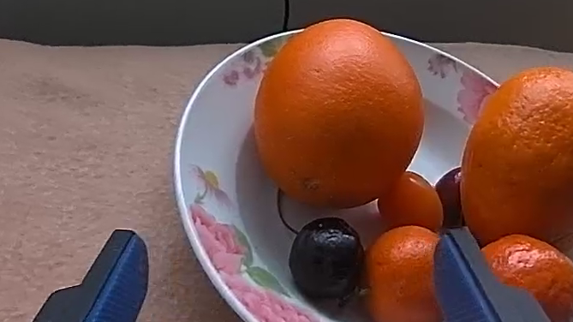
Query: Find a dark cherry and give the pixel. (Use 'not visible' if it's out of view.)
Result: (324, 257)
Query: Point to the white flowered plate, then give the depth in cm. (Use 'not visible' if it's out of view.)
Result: (217, 210), 17.8 cm
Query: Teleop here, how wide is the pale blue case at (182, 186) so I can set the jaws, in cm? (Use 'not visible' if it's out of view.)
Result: not visible
